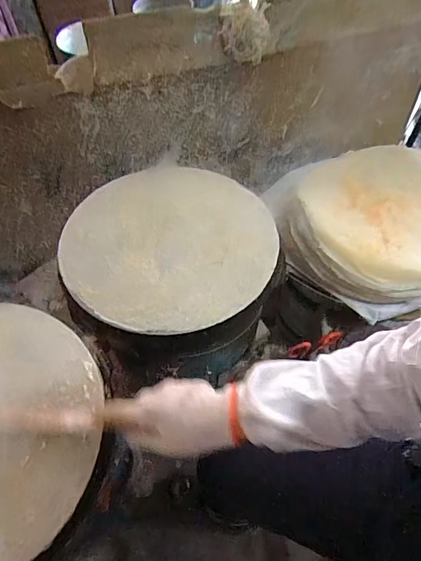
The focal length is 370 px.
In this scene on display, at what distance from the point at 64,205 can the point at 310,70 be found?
0.73m

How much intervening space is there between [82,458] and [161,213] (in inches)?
17.12

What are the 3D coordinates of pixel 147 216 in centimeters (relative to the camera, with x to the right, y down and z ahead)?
(-11.6, -11.5, 70.2)

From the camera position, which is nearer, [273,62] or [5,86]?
[5,86]

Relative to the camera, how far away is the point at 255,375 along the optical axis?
1.361 ft

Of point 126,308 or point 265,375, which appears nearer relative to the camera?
point 265,375

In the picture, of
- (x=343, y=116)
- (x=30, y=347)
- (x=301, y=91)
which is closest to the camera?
(x=30, y=347)

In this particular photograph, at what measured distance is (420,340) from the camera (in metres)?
0.36

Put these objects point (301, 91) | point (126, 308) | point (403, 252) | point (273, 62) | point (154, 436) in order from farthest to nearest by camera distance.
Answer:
point (301, 91)
point (273, 62)
point (403, 252)
point (126, 308)
point (154, 436)

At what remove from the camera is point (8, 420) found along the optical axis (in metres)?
0.46

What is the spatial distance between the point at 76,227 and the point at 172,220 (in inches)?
6.88

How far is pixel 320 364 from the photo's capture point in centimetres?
40.5

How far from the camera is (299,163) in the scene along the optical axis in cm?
118.8

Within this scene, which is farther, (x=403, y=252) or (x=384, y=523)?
(x=403, y=252)

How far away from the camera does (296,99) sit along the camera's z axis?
1022 mm

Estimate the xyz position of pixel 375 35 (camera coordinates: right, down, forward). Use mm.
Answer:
(384, -568, 966)

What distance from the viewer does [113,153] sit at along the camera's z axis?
39.44 inches

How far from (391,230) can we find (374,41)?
0.48 m

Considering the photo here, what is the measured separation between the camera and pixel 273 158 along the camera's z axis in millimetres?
1153

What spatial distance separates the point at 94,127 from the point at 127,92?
120 millimetres

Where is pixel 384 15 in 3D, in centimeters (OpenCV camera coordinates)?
(39.3, -59.5, 94.3)

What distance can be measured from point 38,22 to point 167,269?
236.2 centimetres

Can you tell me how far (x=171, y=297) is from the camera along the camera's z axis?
605mm
